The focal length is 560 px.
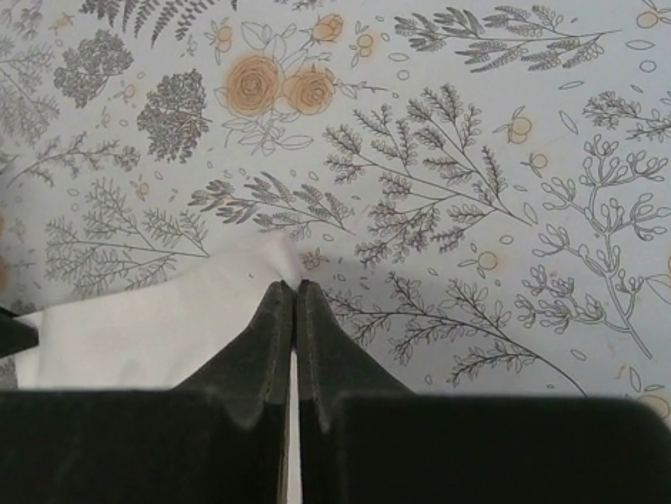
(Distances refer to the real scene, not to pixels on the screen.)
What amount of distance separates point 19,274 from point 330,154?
25.6 cm

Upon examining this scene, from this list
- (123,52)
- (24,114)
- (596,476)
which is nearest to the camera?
(596,476)

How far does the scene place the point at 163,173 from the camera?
360 mm

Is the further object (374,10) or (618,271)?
(374,10)

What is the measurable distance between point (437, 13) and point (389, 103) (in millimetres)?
55

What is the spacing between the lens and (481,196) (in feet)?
0.941

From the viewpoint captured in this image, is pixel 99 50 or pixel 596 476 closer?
pixel 596 476

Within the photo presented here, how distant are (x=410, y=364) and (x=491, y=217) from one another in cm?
8.5

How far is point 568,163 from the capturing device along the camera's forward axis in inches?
10.77

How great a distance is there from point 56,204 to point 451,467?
42.0 centimetres

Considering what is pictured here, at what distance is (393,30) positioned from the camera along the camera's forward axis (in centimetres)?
31.0

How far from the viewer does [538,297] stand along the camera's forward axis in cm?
27.4

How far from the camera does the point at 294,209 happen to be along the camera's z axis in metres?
0.324

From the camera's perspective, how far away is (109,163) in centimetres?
37.8

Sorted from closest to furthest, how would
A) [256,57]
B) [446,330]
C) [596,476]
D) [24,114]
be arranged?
[596,476], [446,330], [256,57], [24,114]

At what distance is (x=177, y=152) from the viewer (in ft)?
1.174

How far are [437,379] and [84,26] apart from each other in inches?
13.78

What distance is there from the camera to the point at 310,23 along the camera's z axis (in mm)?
330

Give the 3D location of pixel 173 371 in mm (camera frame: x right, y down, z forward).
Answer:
(-96, 71, 331)

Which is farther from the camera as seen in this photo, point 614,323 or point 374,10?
point 374,10

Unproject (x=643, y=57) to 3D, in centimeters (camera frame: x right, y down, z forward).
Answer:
(14.4, -9.1, 26.5)

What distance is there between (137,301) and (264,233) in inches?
3.87

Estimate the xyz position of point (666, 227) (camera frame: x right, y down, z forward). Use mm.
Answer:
(147, -11, 257)
